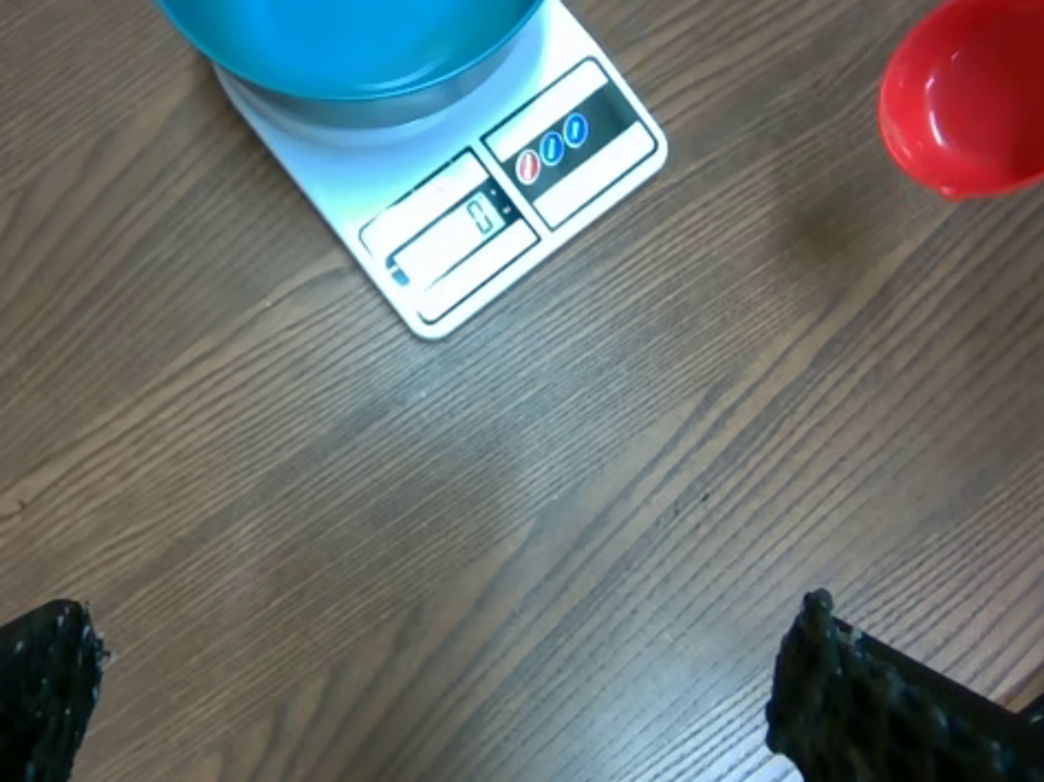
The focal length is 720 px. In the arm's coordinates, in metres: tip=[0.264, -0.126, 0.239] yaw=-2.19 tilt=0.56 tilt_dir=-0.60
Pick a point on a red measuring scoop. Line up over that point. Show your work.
Red measuring scoop: pixel (1014, 82)
Spot straight below the gripper: (450, 515)
Gap right in the image ~ 0.185 m
Gap up in the image ~ 0.152 m
Image right, in the arm's axes = (cos(yaw), sin(yaw)) = (cos(-2.19), sin(-2.19)) = (-0.580, -0.814)
Image up, in the arm's axes = (-sin(yaw), cos(yaw)) = (0.814, -0.580)
Move = gap right * image right + gap up * image up = 0.185 * (-0.580, -0.814) + 0.152 * (0.814, -0.580) = (0.016, -0.239) m
Goal = tip + move = (0.264, -0.126) + (0.016, -0.239) = (0.280, -0.365) m
Length of the move = sqrt(0.016**2 + (-0.239)**2) = 0.240 m
Lined up already (within 0.02 m)? 0.240 >= 0.02, so no
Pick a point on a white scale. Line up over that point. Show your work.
White scale: pixel (457, 192)
Spot straight below the gripper: (450, 515)
Gap right in the image ~ 0.001 m
Gap up in the image ~ 0.150 m
Image right, in the arm's axes = (cos(yaw), sin(yaw)) = (cos(-2.19), sin(-2.19)) = (-0.580, -0.814)
Image up, in the arm's axes = (-sin(yaw), cos(yaw)) = (0.814, -0.580)
Move = gap right * image right + gap up * image up = 0.001 * (-0.580, -0.814) + 0.150 * (0.814, -0.580) = (0.122, -0.088) m
Goal = tip + move = (0.264, -0.126) + (0.122, -0.088) = (0.386, -0.214) m
Length of the move = sqrt(0.122**2 + (-0.088)**2) = 0.150 m
Lined up already (within 0.02 m)? 0.150 >= 0.02, so no
